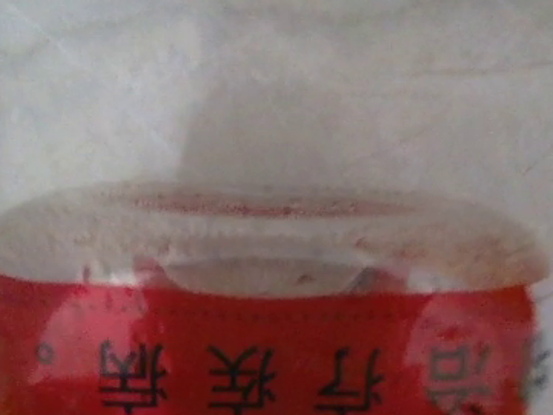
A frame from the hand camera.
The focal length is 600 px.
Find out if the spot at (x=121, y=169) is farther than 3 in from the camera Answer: Yes.
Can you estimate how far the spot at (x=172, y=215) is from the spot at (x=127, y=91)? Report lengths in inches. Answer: 1 in.
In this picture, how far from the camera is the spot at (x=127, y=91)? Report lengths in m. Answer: 0.11 m.
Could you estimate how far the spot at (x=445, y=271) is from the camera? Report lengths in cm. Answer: 12 cm.
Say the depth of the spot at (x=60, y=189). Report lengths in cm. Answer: 11 cm.
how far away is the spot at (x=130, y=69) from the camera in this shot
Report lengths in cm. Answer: 11 cm.
